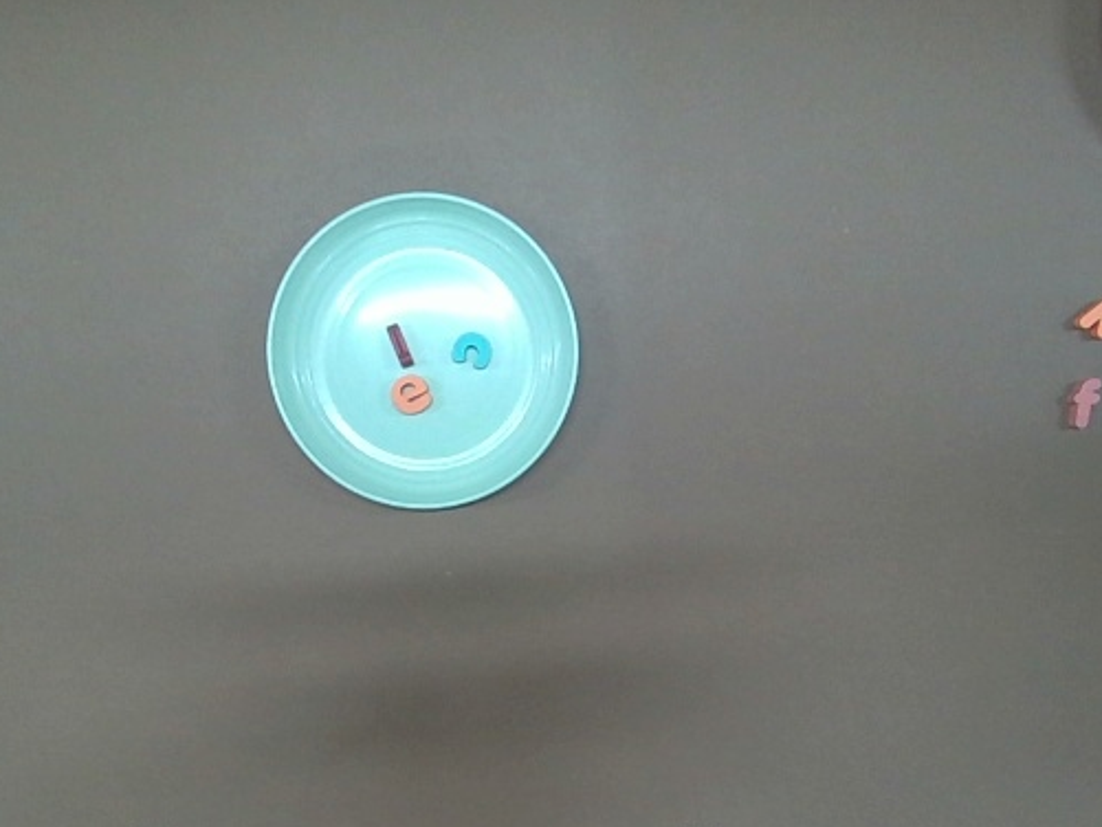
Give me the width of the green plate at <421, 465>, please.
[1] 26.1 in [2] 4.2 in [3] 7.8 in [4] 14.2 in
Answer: 3
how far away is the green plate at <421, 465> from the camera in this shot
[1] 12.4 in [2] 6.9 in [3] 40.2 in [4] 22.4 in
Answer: 4
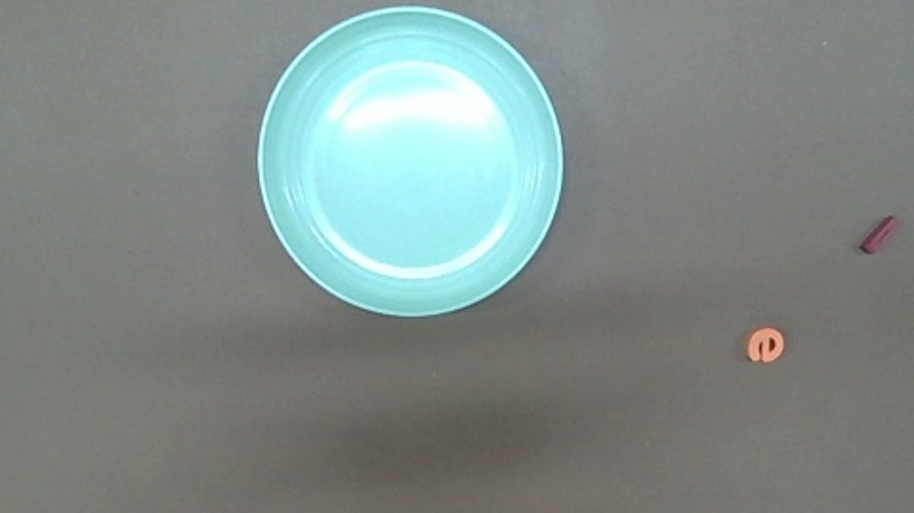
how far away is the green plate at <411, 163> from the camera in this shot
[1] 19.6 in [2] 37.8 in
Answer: 1
